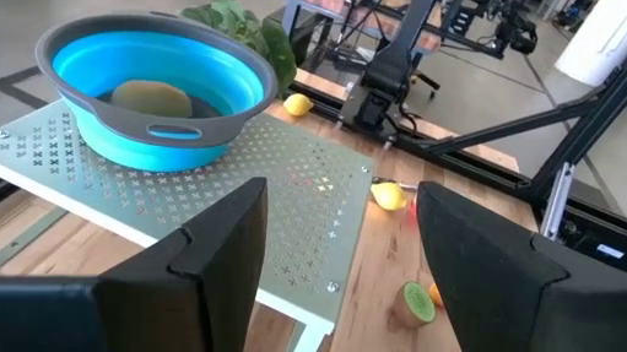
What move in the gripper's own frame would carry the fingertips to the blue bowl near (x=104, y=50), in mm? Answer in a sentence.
Measured from the fingertips in the gripper frame, the blue bowl lies 209mm left, 0mm up and 297mm forward.
